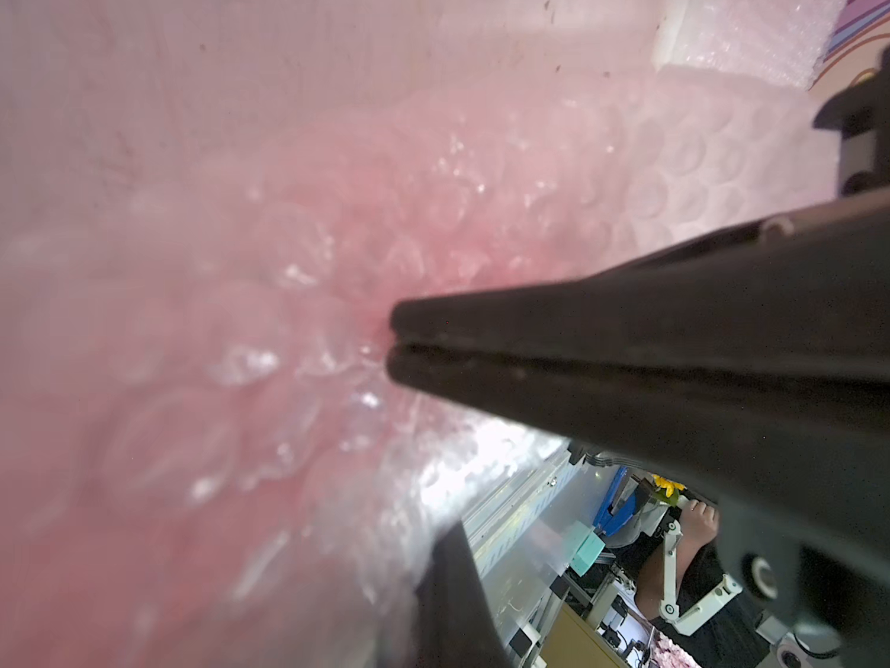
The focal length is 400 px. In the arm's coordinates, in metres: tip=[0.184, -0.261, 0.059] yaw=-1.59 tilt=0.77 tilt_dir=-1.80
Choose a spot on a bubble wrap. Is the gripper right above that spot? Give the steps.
Bubble wrap: at (743, 32)
Spot straight below the gripper: (329, 417)
Error right in the image ≈ 0.299 m
Error up in the image ≈ 0.085 m
Image right, in the arm's axes = (cos(yaw), sin(yaw)) = (cos(-1.59), sin(-1.59)) = (-0.019, -1.000)
Image up, in the arm's axes = (-sin(yaw), cos(yaw)) = (1.000, -0.019)
Move = error right × image right + error up × image up = 0.299 × (-0.019, -1.000) + 0.085 × (1.000, -0.019) = (0.079, -0.301) m
Goal = tip + move = (0.184, -0.261) + (0.079, -0.301) = (0.263, -0.562) m
Length of the move = √(0.079² + (-0.301)²) = 0.311 m
Lined up (within 0.02 m)? 0.311 ≥ 0.02, so no
